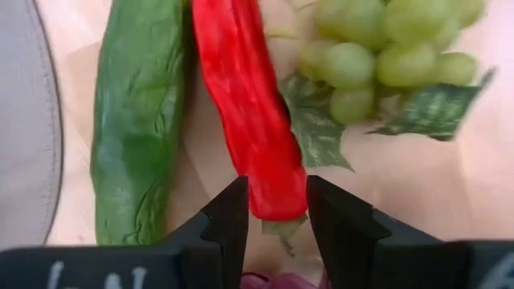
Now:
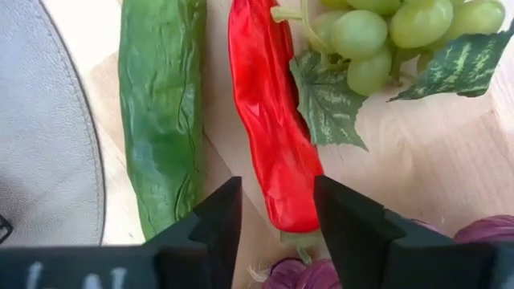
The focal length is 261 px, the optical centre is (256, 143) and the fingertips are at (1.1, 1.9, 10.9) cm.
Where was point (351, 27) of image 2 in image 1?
[342, 58]
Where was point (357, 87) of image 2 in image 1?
[340, 115]
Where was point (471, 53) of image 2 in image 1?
[444, 101]
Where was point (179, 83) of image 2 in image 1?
[162, 84]
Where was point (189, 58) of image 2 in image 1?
[177, 60]
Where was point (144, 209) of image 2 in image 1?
[101, 211]
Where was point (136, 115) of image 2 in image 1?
[111, 110]
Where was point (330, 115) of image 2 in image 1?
[317, 137]
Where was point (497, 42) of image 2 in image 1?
[466, 95]
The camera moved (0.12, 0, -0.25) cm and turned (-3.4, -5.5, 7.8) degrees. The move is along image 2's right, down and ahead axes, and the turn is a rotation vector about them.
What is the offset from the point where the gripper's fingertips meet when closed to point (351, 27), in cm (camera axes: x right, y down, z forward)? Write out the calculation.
In image 1: (342, 58)
Lens distortion: small
With the camera's turn undone = (342, 58) rotated by (3.4, 5.5, -7.8) degrees = (359, 24)
Shift in x = 359 − 351 = 8 px, too small to triangulate
Depth by eye ≈ 9.3 cm
Right of the camera = (x − centre x) × depth ÷ focal length = (351 − 256) × 9.3 ÷ 261 = 3.4 cm
Down from the camera = (y − centre y) × depth ÷ focal length = (27 − 143) × 9.3 ÷ 261 = -4.1 cm
From the fingertips = (right, down, depth) − fingertips = (3.4, -4.1, 9.3) − (1.1, 1.9, 10.9) = (2.3, -6.0, -1.6) cm
If I closed now, would that point be between the fingertips? no
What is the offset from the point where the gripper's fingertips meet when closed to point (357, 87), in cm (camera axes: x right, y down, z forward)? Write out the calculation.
In image 1: (340, 115)
Lens distortion: small
With the camera's turn undone = (340, 115) rotated by (3.4, 5.5, -7.8) degrees = (364, 84)
Shift in x = 364 − 357 = 7 px, too small to triangulate
Depth by eye ≈ 11.3 cm
Right of the camera = (x − centre x) × depth ÷ focal length = (357 − 256) × 11.3 ÷ 261 = 4.4 cm
Down from the camera = (y − centre y) × depth ÷ focal length = (87 − 143) × 11.3 ÷ 261 = -2.4 cm
From the fingertips = (right, down, depth) − fingertips = (4.4, -2.4, 11.3) − (1.1, 1.9, 10.9) = (3.3, -4.3, 0.4) cm
If I closed now, would that point be between the fingertips? no
